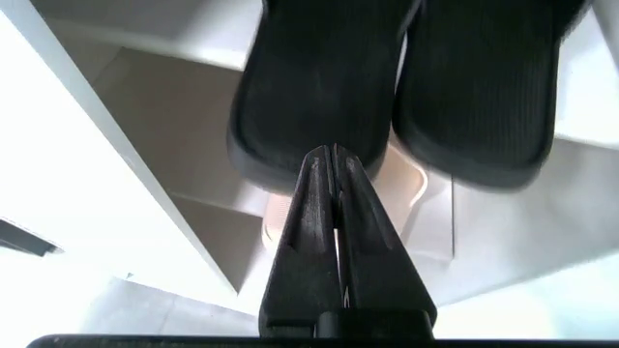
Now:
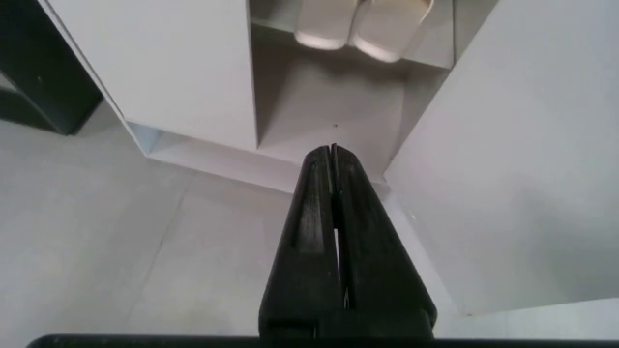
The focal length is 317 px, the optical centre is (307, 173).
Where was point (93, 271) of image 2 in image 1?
out of view
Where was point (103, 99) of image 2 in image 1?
hidden
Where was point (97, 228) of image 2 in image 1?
out of view
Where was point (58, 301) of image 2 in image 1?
out of view
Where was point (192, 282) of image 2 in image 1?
out of view
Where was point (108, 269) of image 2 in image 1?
out of view
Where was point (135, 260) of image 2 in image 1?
out of view
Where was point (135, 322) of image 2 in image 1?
out of view
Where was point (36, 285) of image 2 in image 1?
out of view
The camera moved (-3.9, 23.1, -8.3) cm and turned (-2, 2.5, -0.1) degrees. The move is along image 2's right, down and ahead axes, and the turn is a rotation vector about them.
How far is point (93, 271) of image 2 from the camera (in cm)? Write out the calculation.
Match in image 1: out of view, so can't triangulate
Depth by eye ≈ 70.9 cm
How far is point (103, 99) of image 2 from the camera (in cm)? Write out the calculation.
Match in image 1: hidden, so can't triangulate
Depth by eye ≈ 87.2 cm
